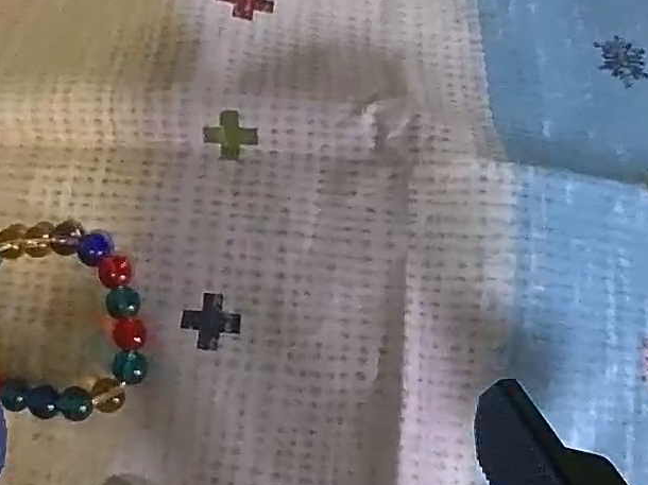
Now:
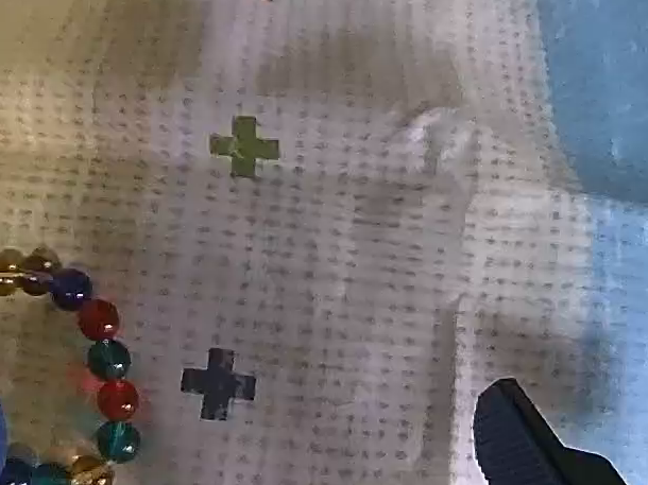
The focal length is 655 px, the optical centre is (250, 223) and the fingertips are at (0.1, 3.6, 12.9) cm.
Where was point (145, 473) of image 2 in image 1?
[151, 393]
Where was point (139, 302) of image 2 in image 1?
[147, 259]
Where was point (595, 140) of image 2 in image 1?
[527, 122]
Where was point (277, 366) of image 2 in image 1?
[257, 305]
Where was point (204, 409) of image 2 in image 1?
[199, 341]
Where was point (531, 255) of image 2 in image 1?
[465, 212]
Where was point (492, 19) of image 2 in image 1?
[439, 28]
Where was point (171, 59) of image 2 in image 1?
[171, 69]
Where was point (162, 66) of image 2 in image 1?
[164, 74]
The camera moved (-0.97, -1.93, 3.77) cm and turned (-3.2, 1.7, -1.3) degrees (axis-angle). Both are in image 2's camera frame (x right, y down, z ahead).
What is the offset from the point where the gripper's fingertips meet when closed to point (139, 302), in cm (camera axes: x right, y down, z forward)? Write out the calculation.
Same point in image 1: (147, 259)
Lens distortion: small
With the camera's turn undone = (147, 259) rotated by (3.2, -1.7, 1.3) degrees = (127, 220)
Disparity in y = 220 - 302 = -82 px
Pixels from centre = 220 - 223 = -3 px
Depth = (focal length * move down - pixels from centre * move ahead) / disparity = (655 * (-1.93) - (-3) * 3.77) / (-82) = (-1264.15 - (-11.31)) / (-82) = -1252.84 / (-82) = 15.3 cm
Right of the camera = (x - centre x) * depth / focal length = (139 - 250) * 15.3 / 655 = -2.6 cm
Down from the camera = (y - centre y) * depth / focal length = (302 - 223) * 15.3 / 655 = 1.8 cm
From the fingertips = (right, down, depth) - fingertips = (-2.6, 1.8, 15.3) - (0.1, 3.6, 12.9) = (-2.7, -1.8, 2.4) cm
If I closed now, would that point be between the fingertips? no
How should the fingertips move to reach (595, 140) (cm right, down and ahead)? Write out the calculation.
Same point in image 1: (527, 122)
Lens distortion: too large to triangulate
Estimated depth: about 16.2 cm
Right of the camera: about 9.5 cm
Down from the camera: about -2.3 cm
From the fingertips = (right, down, depth) - fingertips = (9.5, -2.3, 16.2) - (0.1, 3.6, 12.9) = (9.4, -5.9, 3.3) cm
If I closed now, would that point be between the fingertips? no
